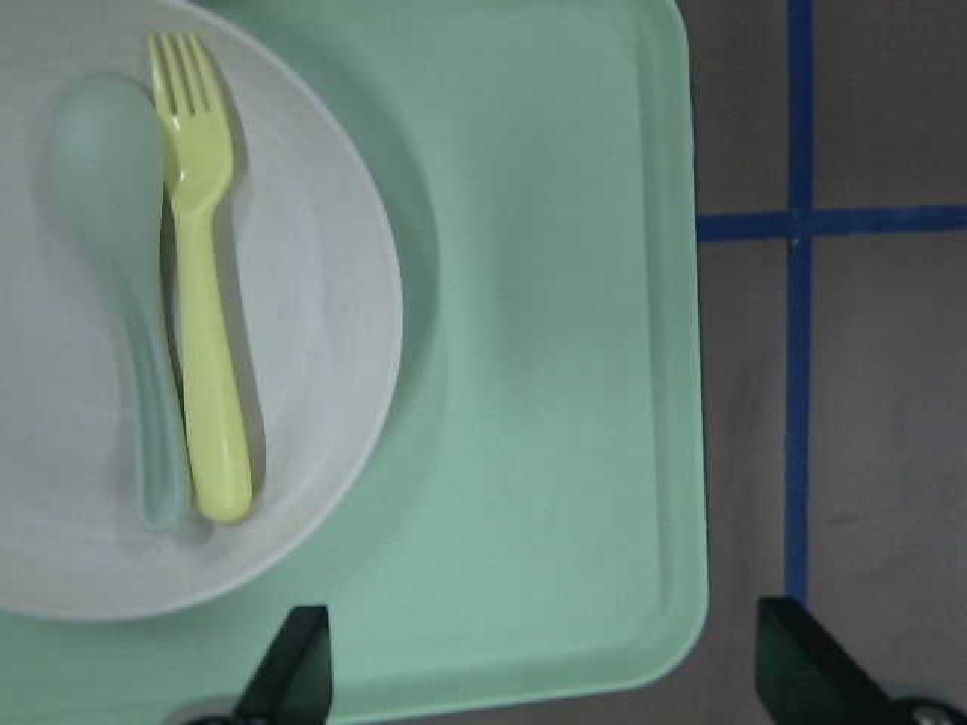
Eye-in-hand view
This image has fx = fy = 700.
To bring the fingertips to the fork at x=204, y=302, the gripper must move 11.0 cm left, 7.0 cm up and 8.8 cm forward.
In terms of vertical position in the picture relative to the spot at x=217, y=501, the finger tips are further down.
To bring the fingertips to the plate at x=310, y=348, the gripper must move 7.7 cm left, 5.4 cm up and 9.9 cm forward.
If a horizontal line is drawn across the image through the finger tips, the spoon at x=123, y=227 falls above it.
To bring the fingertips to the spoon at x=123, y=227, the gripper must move 13.5 cm left, 9.6 cm up and 8.4 cm forward.
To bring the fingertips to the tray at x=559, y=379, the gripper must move 1.5 cm right, 4.1 cm up and 11.1 cm forward.
